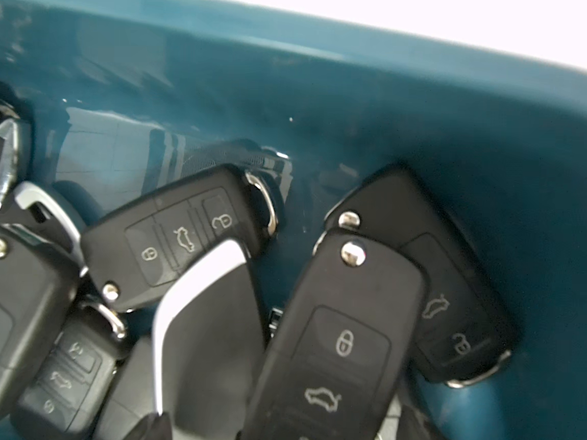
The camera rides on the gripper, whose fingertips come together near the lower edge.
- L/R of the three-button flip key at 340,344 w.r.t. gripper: right
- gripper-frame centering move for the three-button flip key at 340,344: 1.4 cm to the right / 2.4 cm up
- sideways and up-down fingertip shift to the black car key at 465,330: 5.4 cm to the right / 1.8 cm up
